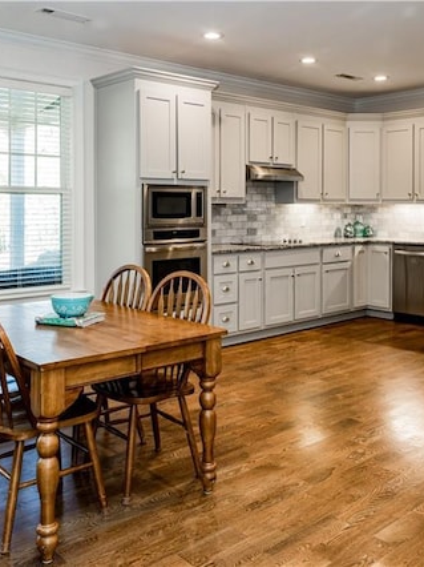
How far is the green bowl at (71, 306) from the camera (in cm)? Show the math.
Endpoints: (50, 302), (93, 299)
Actual size ≈ 20.5 cm
Apparent size = √((93 - 50)² + (302 - 299)²) = 43 px
Focal length ≈ 650 px
Distance = focal length × actual size / apparent size = 650 × 20.5 / 43 = 309.9 cm
